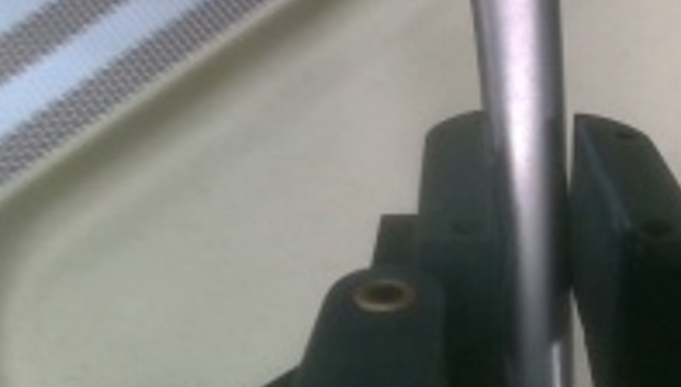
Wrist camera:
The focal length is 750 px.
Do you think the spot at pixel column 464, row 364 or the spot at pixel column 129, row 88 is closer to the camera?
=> spot at pixel column 464, row 364
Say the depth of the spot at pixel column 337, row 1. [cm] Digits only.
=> 16.7
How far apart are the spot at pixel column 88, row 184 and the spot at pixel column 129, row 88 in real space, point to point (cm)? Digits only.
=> 2.5
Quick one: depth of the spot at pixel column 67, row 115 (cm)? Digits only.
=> 17.5
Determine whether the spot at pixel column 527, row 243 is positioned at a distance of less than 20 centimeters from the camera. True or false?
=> True.
